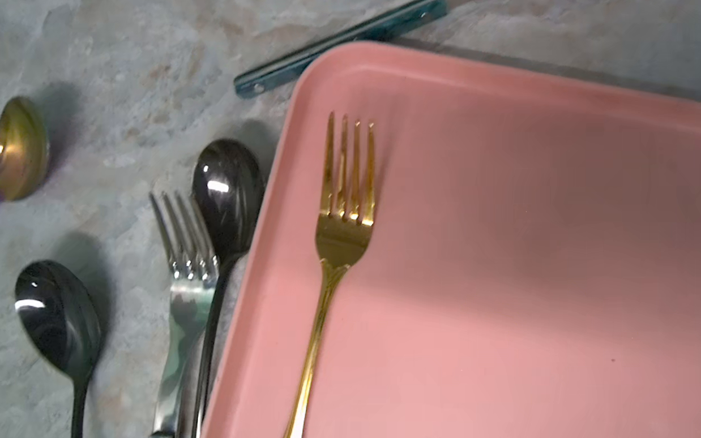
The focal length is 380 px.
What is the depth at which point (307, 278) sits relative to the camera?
7.29 inches

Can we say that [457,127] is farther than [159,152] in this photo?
No

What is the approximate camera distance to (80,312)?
0.205 meters

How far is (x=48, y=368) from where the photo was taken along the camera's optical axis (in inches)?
8.73

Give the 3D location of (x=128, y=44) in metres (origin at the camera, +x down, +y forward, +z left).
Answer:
(-0.082, 0.204, 0.109)

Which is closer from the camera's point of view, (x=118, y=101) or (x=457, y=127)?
(x=457, y=127)

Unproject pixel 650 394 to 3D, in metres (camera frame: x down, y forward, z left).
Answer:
(0.073, 0.155, -0.132)

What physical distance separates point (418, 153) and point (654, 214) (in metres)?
0.108

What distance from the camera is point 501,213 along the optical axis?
0.537 ft

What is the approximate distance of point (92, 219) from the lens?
0.211 m

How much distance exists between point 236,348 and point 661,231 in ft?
0.651

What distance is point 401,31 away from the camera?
0.171m

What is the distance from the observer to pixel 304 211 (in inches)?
7.23

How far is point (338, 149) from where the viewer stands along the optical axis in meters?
0.179

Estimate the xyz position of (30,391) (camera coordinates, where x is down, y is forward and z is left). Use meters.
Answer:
(0.077, 0.225, 0.154)

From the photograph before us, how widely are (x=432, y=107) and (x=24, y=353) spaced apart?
0.758ft

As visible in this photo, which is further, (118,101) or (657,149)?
(118,101)

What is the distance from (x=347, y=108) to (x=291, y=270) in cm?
7.5

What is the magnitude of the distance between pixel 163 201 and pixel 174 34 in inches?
3.05

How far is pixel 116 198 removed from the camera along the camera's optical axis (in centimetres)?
20.8

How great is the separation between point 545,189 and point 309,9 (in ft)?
0.449
